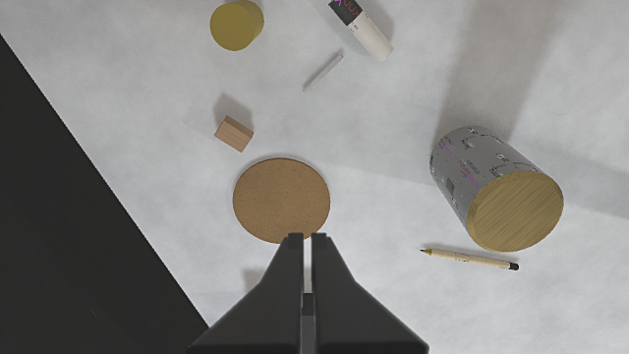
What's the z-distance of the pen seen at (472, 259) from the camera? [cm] 44.1 cm.
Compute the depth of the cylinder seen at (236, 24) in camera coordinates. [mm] 271 mm.
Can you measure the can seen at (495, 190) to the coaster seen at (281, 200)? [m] 0.209 m.
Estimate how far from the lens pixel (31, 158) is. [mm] 587 mm.
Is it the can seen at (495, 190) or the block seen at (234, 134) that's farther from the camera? The block.
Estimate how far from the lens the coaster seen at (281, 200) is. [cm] 40.6 cm.
